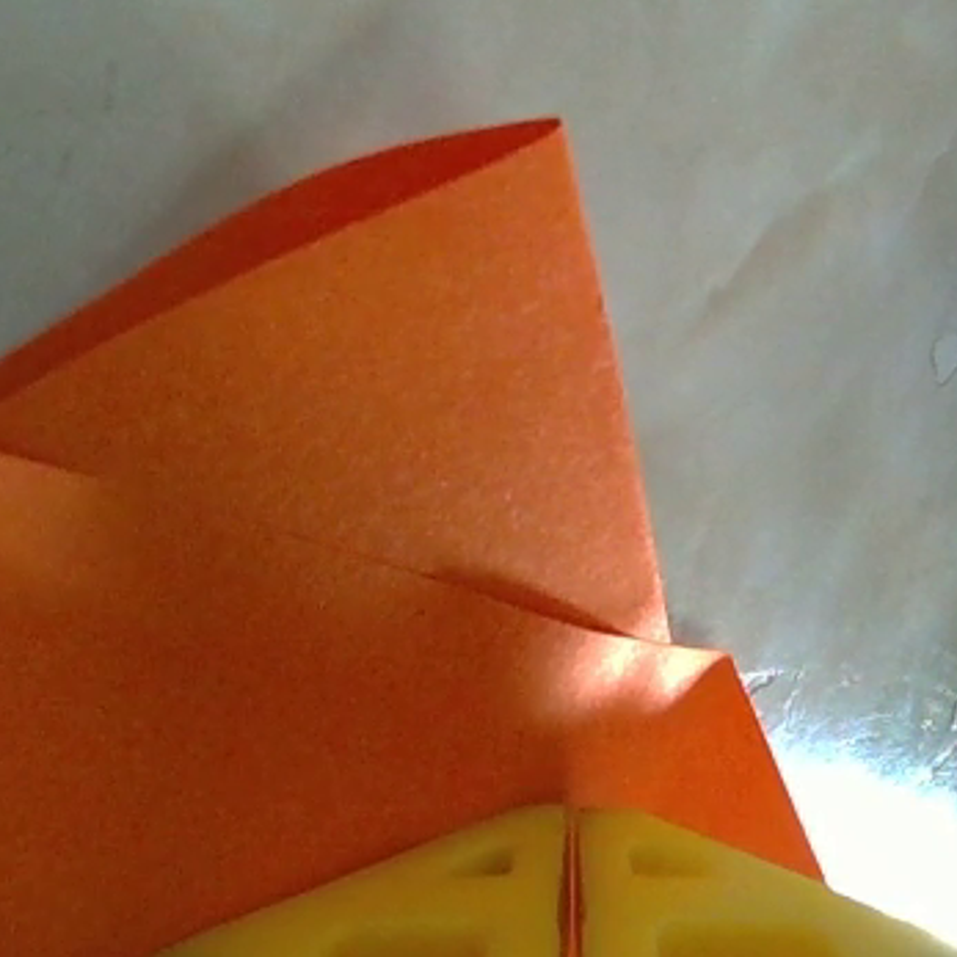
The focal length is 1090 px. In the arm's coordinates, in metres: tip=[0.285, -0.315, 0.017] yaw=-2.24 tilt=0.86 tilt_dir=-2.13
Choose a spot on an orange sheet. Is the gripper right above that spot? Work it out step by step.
Orange sheet: pixel (252, 591)
Spot straight below the gripper: (540, 842)
Gap right in the picture ≈ -0.027 m
Gap up in the picture ≈ 0.036 m
Picture right, in the arm's axes = (cos(yaw), sin(yaw)) = (cos(-2.24), sin(-2.24)) = (-0.620, -0.784)
Picture up, in the arm's axes = (-sin(yaw), cos(yaw)) = (0.784, -0.620)
Move = gap right × picture right + gap up × picture up = -0.027 × (-0.620, -0.784) + 0.036 × (0.784, -0.620) = (0.045, -0.001) m
Goal = tip + move = (0.285, -0.315) + (0.045, -0.001) = (0.330, -0.316) m
Distance to move = √(0.045² + (-0.001)²) = 0.045 m
Lined up (within 0.02 m)? 0.045 ≥ 0.02, so no
